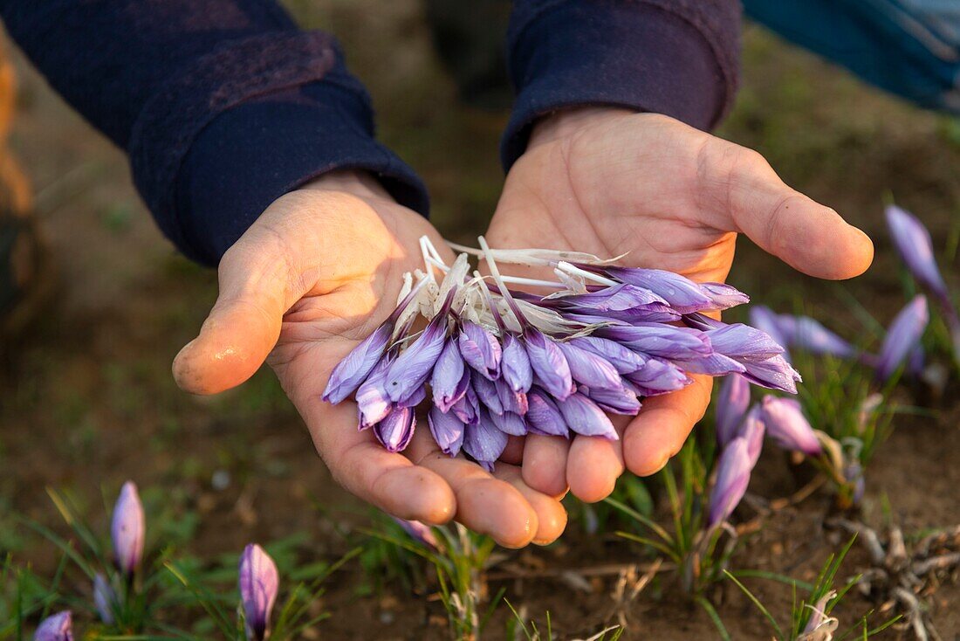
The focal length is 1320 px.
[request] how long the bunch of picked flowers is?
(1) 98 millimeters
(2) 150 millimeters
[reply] (2) 150 millimeters
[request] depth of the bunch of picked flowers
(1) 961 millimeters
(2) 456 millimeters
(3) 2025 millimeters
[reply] (2) 456 millimeters
